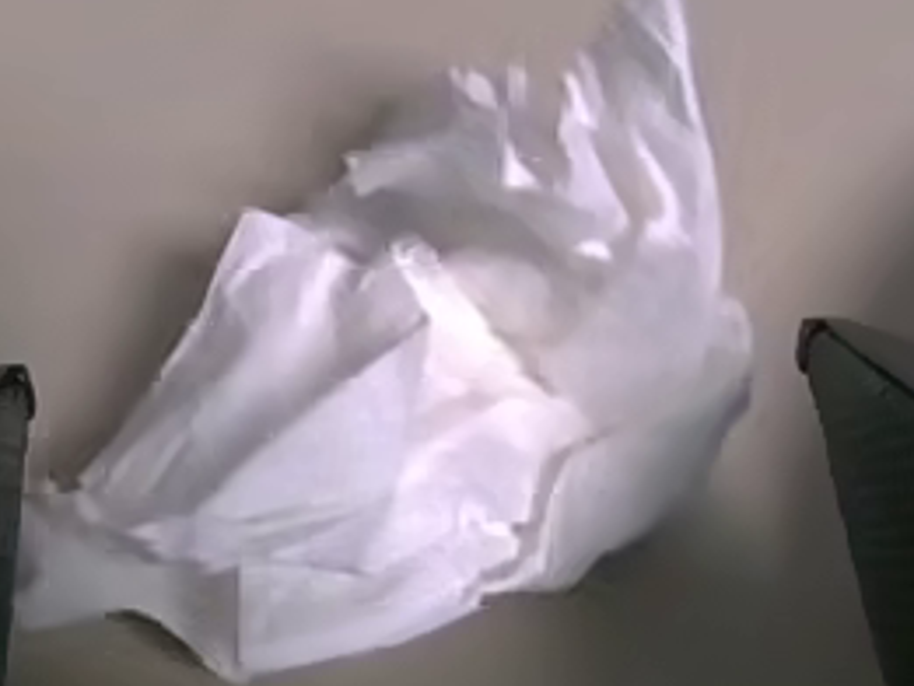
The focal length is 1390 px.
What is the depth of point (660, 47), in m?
0.13
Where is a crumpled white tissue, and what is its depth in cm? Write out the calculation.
Position in the image: (439, 379)
Opposite edges: (70, 624), (715, 184)
Size in pixels = sqrt((715 - 70)^2 + (624 - 184)^2) = 781 px
Actual size ≈ 7.5 cm
Distance from the camera = focal length * actual size / size in pixels = 1390 * 7.5 / 781 = 13.3 cm
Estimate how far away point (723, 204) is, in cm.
16.8
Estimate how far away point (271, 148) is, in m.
0.17
